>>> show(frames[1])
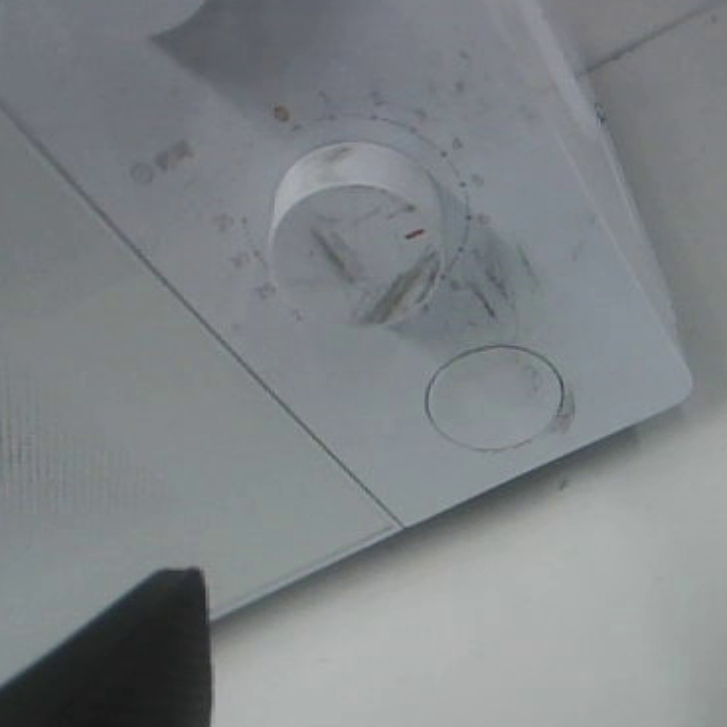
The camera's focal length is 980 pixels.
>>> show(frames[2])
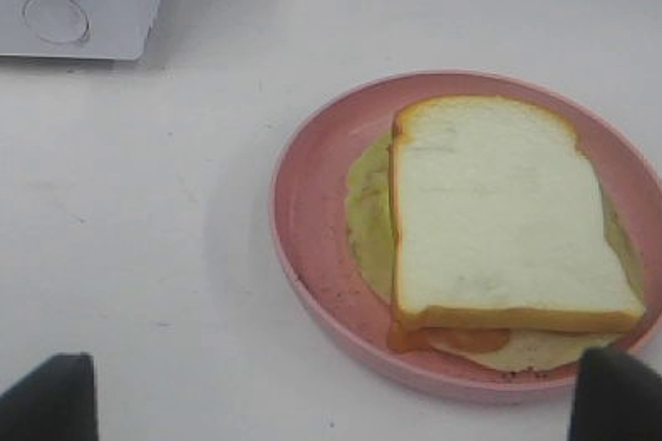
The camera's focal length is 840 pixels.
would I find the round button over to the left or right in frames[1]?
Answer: right
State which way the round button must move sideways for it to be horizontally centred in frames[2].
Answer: right
